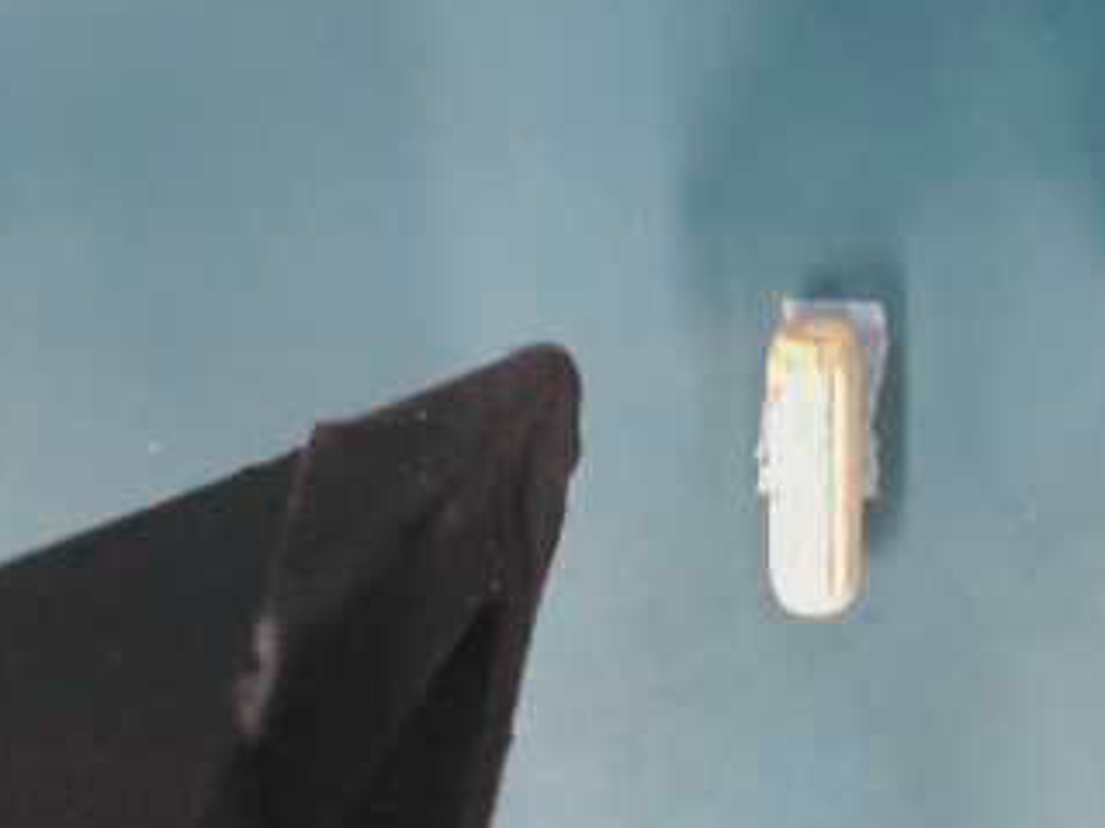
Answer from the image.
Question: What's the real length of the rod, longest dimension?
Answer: It's 23 mm long.

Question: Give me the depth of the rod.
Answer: Somewhere near 158 mm.

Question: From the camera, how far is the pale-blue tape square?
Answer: Close to 156 mm.

